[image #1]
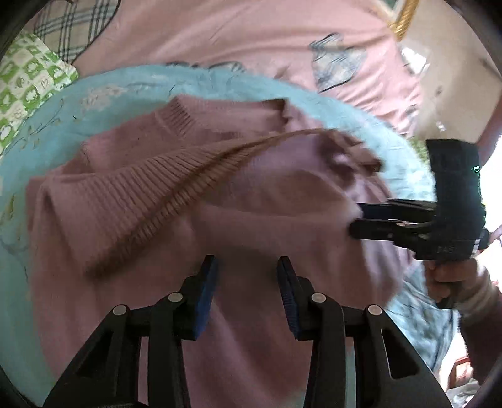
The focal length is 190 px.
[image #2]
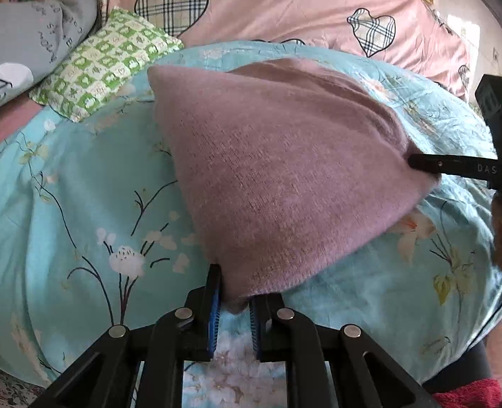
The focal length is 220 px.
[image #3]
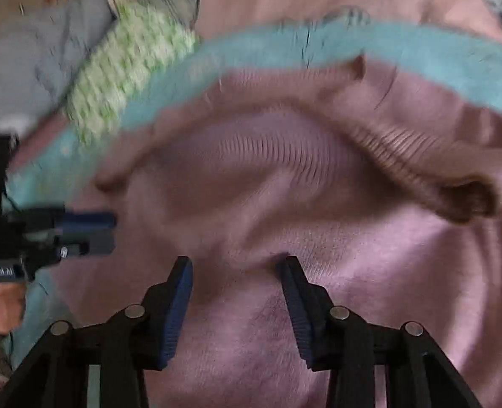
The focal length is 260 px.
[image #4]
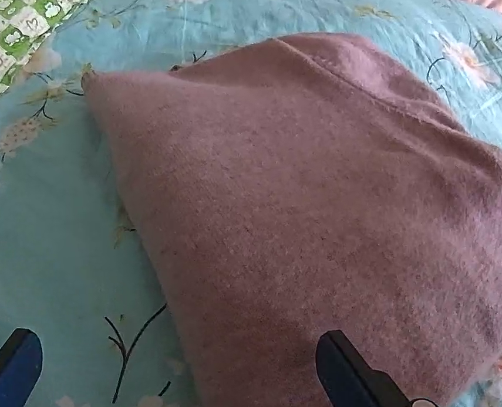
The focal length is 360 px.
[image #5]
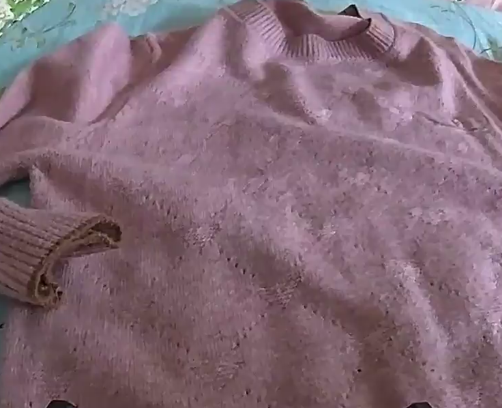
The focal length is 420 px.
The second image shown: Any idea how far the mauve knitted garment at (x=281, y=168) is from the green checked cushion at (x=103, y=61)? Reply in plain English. Close to 50.1 cm.
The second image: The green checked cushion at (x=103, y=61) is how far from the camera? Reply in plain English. Maybe 32.7 cm.
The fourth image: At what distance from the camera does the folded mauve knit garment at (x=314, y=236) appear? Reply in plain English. 14.8 cm.
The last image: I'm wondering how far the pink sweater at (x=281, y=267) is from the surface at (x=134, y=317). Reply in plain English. Close to 7.5 cm.
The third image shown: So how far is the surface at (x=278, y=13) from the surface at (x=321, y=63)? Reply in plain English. I get 14.1 cm.
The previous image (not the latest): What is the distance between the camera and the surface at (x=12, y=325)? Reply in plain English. 15.2 cm, roughly.
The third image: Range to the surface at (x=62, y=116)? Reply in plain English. Approximately 47.5 cm.
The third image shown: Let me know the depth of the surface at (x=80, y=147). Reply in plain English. It's 46.2 cm away.
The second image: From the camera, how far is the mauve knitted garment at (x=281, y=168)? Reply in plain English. The mauve knitted garment at (x=281, y=168) sits about 11.6 cm away.
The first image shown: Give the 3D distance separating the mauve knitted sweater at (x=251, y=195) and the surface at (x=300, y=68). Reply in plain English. It's about 38.7 cm.
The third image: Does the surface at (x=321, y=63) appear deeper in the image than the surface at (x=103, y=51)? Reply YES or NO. NO
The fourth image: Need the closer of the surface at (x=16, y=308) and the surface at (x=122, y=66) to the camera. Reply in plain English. The surface at (x=16, y=308).
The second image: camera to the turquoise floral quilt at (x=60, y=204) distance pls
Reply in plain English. The depth is 15.2 cm.
